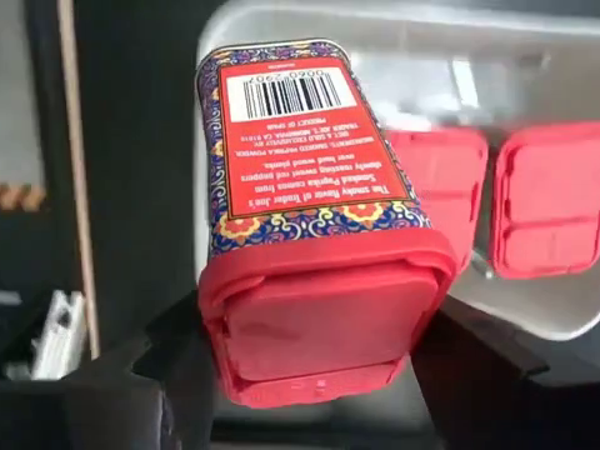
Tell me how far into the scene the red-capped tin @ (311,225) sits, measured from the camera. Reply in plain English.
The estimated depth of the red-capped tin @ (311,225) from the camera is 7.5 centimetres.
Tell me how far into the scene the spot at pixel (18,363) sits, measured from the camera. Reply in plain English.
The estimated depth of the spot at pixel (18,363) from the camera is 36.9 centimetres.
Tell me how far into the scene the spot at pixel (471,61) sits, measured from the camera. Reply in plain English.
The estimated depth of the spot at pixel (471,61) from the camera is 20.9 centimetres.
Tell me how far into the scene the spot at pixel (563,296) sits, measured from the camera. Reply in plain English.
The estimated depth of the spot at pixel (563,296) from the camera is 21.0 centimetres.
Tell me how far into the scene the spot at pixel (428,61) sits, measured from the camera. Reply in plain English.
The estimated depth of the spot at pixel (428,61) from the camera is 20.7 centimetres.
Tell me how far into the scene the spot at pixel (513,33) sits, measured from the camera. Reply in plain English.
The estimated depth of the spot at pixel (513,33) from the camera is 17.1 centimetres.
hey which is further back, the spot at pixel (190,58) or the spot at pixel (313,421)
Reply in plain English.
In terms of distance to the camera, between the spot at pixel (190,58) and the spot at pixel (313,421) the larger belongs to the spot at pixel (313,421).
